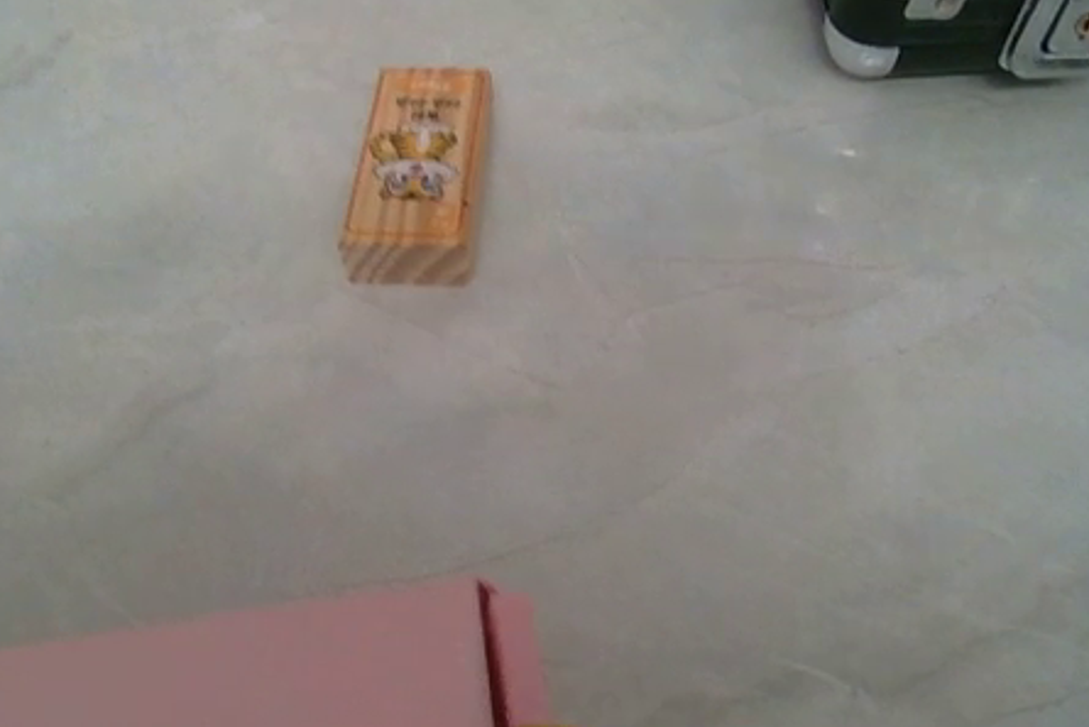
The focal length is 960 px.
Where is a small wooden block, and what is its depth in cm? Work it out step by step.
Pixel: (409, 233)
Opposite edges: (357, 170), (476, 181)
Span in the image = sqrt((476 - 357)^2 + (181 - 170)^2) = 120 px
Actual span ≈ 2.9 cm
Distance = focal length * actual span / span in the image = 960 * 2.9 / 120 = 23.2 cm
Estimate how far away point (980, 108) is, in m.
0.246
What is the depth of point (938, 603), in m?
0.179
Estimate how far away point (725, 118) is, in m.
0.250
